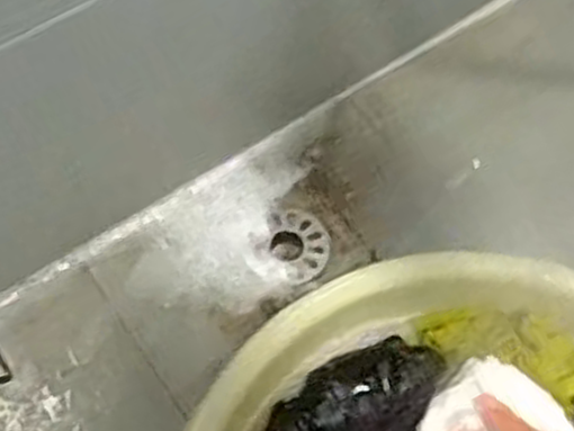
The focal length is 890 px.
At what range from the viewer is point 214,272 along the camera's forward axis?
76.4 centimetres

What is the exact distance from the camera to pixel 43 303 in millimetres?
733

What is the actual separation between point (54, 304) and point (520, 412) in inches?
14.94

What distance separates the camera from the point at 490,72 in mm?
902

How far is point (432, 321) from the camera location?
0.62 metres

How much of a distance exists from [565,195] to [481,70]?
0.490ft

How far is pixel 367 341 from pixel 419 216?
0.725ft

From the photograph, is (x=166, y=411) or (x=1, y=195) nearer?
(x=1, y=195)

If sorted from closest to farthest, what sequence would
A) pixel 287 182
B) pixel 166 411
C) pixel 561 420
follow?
pixel 561 420 < pixel 166 411 < pixel 287 182

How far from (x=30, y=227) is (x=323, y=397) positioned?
243 mm

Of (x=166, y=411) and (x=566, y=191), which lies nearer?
(x=166, y=411)

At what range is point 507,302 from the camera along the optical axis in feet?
2.01

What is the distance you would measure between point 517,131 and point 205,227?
332 millimetres

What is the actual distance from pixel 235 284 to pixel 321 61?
200mm

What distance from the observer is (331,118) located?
83.5 centimetres

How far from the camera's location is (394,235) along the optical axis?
80.3 centimetres

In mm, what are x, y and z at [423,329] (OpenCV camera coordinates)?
(95, 80, 628)

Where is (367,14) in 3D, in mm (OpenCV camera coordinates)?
(65, -163, 731)

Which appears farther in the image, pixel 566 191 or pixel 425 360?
pixel 566 191

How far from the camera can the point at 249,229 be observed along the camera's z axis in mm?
785

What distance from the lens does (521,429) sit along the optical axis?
56.2 centimetres

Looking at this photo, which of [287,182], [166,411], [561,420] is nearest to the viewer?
[561,420]

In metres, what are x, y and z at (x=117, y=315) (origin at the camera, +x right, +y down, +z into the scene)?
(-0.142, 0.084, 0.743)
